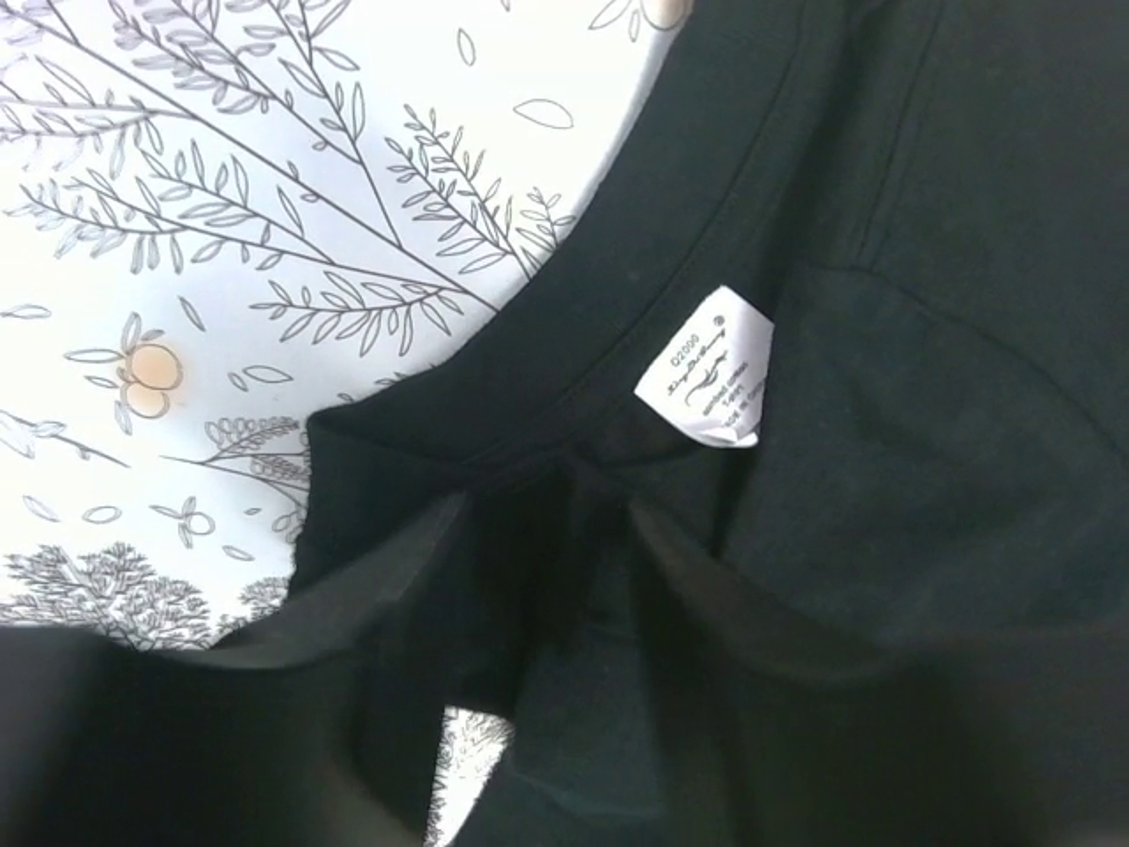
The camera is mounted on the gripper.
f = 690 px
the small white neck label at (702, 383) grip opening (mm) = 25
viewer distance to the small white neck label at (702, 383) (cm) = 14.8
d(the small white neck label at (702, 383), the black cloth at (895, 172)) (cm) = 5.6
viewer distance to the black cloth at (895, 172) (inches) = 5.4
